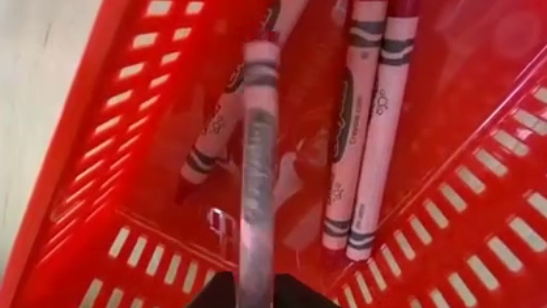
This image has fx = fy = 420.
For alignment with the red basket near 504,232, what lateral step should the arm take? Reply in plain English.
Around 0.064 m right.
how far do I still have to push forward to be even with the red crayon near 402,11
Reply in plain English.
Still 0.025 m.
Are you pointing at the red crayon near 402,11 closely enough that the miss is under 0.05 m? (yes/no)
no
